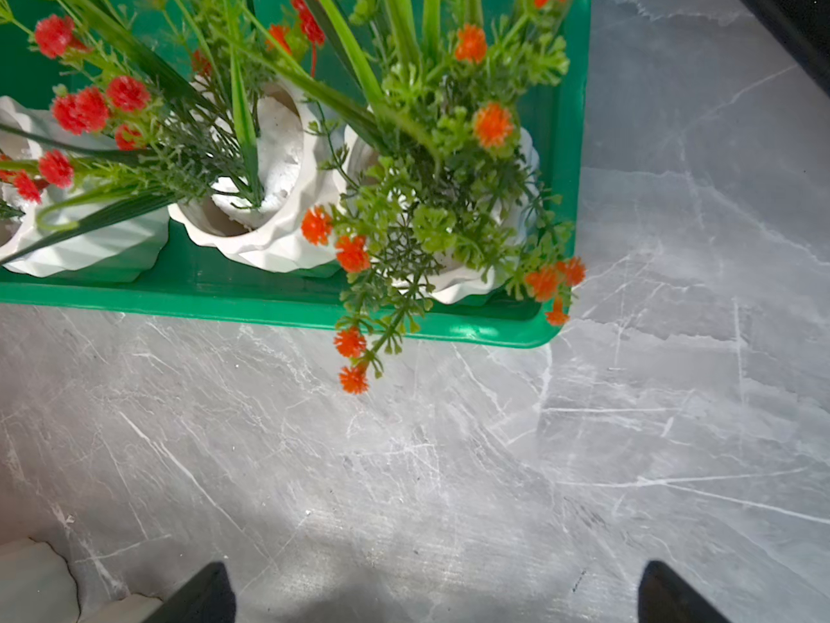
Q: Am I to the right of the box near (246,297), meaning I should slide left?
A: yep
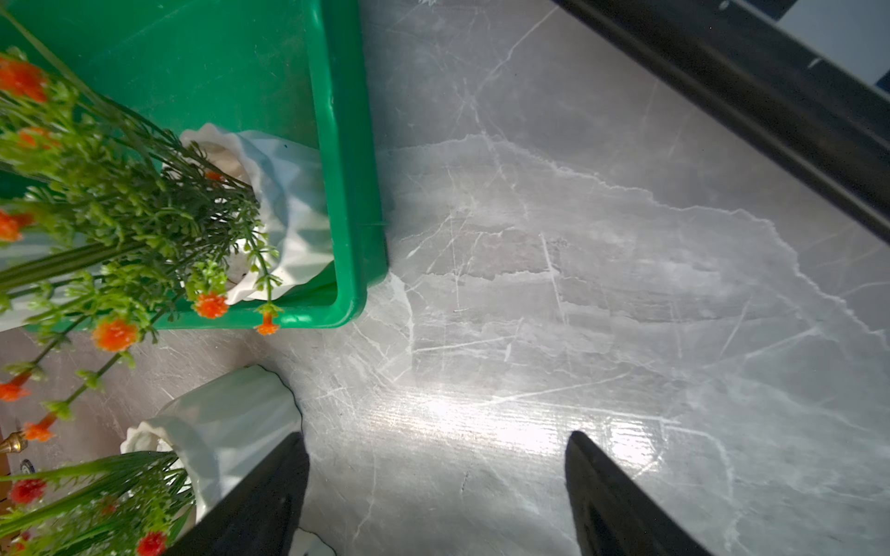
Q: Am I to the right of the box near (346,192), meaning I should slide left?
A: yep
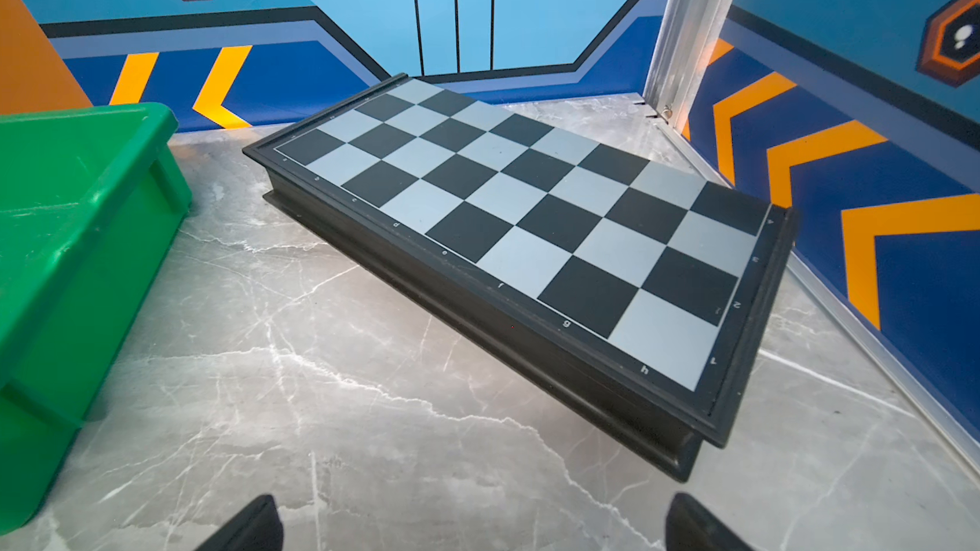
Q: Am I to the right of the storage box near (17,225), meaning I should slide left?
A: yep
